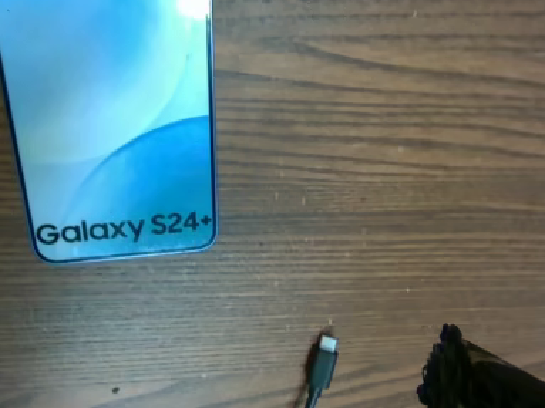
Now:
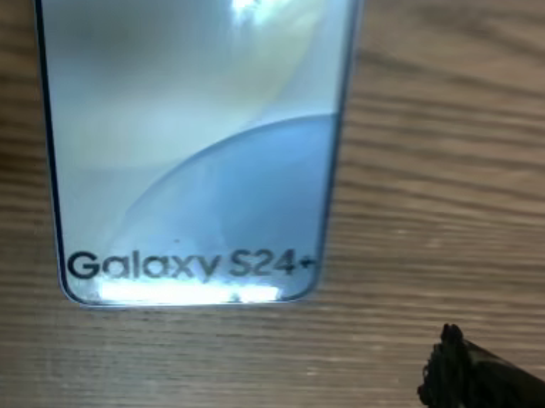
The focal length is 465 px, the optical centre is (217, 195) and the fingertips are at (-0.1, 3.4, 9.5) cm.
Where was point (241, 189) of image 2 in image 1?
[151, 171]
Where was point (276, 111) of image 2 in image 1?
[168, 116]
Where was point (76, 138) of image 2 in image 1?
[34, 145]
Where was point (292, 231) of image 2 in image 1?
[191, 198]
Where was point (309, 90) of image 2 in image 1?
[189, 100]
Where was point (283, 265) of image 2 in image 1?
[190, 223]
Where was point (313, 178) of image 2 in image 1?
[201, 160]
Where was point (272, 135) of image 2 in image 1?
[168, 132]
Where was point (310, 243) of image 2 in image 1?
[207, 206]
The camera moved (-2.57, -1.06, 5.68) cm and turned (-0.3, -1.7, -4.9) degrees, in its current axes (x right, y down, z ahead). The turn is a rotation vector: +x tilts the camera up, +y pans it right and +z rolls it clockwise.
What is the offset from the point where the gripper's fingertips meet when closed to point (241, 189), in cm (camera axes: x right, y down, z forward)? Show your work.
Match in image 1: (151, 171)
Lens distortion: small
With the camera's turn undone = (151, 171) rotated by (0.3, 1.7, 4.9) degrees = (167, 164)
Disparity in x = 167 − 241 = -74 px
Pixels from centre = 167 − 217 = -50 px
Depth = (focal length × move right − pixels from centre × move ahead) / disparity = (465 × (-2.57) − (-50) × 5.68) / (-74) = (-1195.05 − (-284)) / (-74) = -911.05 / (-74) = 12.3 cm
Right of the camera = (x − centre x) × depth / focal length = (241 − 217) × 12.3 / 465 = 0.6 cm
Down from the camera = (y − centre y) × depth / focal length = (189 − 195) × 12.3 / 465 = -0.2 cm
Offset = (right, down, depth) − fingertips = (0.6, -0.2, 12.3) − (-0.1, 3.4, 9.5) = (0.7, -3.6, 2.8) cm
Between the fingers? no
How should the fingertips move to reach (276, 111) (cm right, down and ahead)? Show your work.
Match in image 1: (168, 116)
Lens distortion: small
With the camera's turn undone = (168, 116) rotated by (0.3, 1.7, 4.9) degrees = (189, 110)
Disparity in x = 189 − 276 = -87 px
Pixels from centre = 189 − 217 = -28 px
Depth = (focal length × move right − pixels from centre × move ahead) / disparity = (465 × (-2.57) − (-28) × 5.68) / (-87) = (-1195.05 − (-159.04)) / (-87) = -1036.01 / (-87) = 11.9 cm
Right of the camera = (x − centre x) × depth / focal length = (276 − 217) × 11.9 / 465 = 1.5 cm
Down from the camera = (y − centre y) × depth / focal length = (111 − 195) × 11.9 / 465 = -2.1 cm
Offset = (right, down, depth) − fingertips = (1.5, -2.1, 11.9) − (-0.1, 3.4, 9.5) = (1.6, -5.5, 2.4) cm
Between the fingers? no
